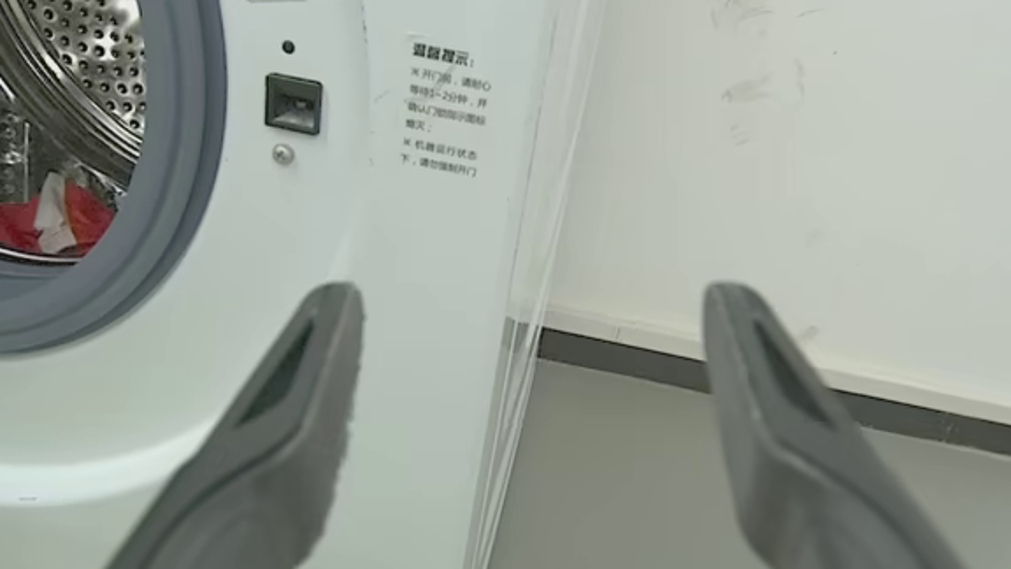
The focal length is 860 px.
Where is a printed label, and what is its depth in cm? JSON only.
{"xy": [448, 90], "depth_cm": 31.2}
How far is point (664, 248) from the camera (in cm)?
99.0
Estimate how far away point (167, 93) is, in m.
0.349
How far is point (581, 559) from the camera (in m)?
0.802
